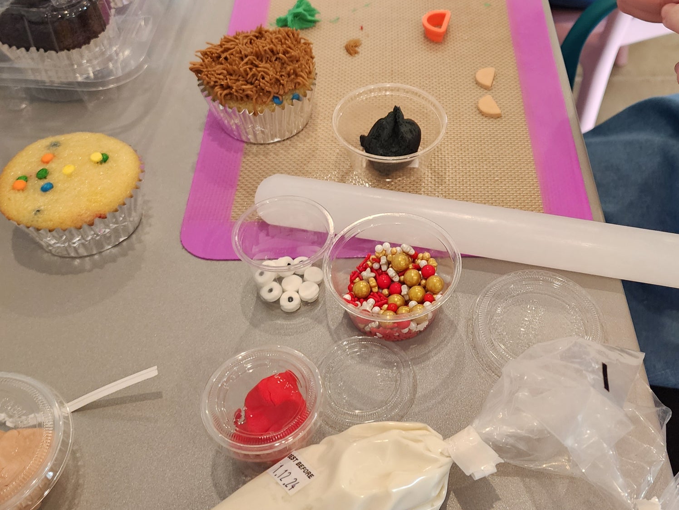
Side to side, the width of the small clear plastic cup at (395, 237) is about 6 centimeters.
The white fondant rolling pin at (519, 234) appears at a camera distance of 40 centimeters.
